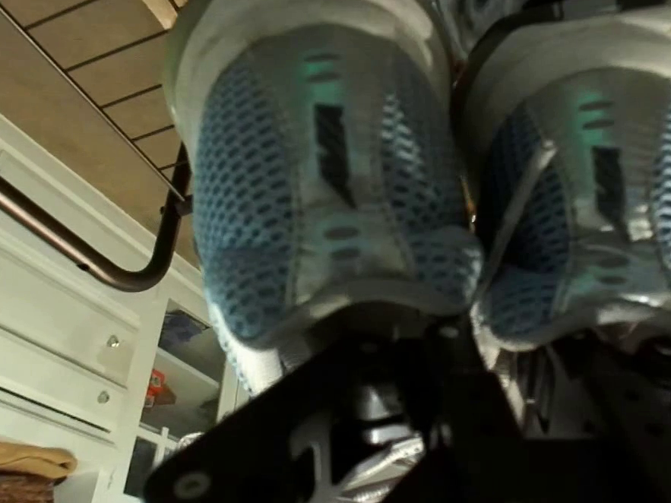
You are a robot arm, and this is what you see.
Could you estimate how far the surface at (90,258) is from the camera? Report lengths in cm. Return JSON.
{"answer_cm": 33.6}
Quick one: depth of the surface at (294,438)? Report lengths in cm. Return JSON.
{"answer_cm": 9.4}
Let me know the depth of the surface at (583,251). Report lengths in cm. Return JSON.
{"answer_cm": 12.0}
Of the two, the surface at (467,338) and the surface at (93,484), which one is farther back? Return JSON.
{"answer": "surface at (93,484)"}
